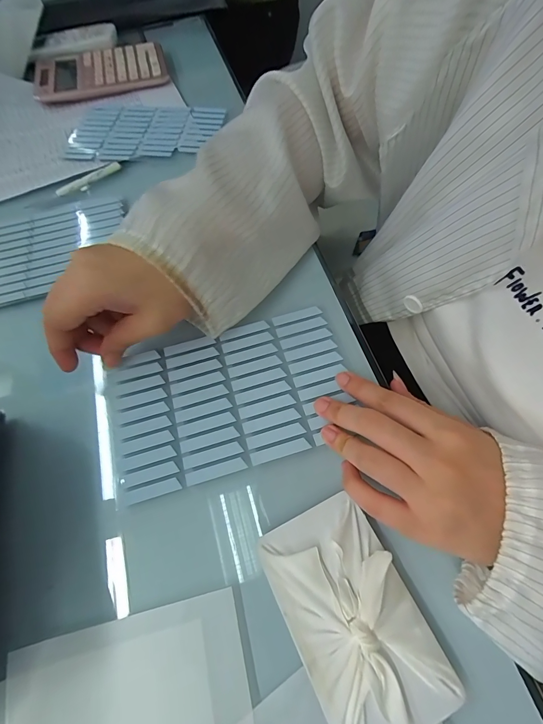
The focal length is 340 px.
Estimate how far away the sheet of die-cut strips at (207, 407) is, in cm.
25.8
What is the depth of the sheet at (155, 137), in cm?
42.3
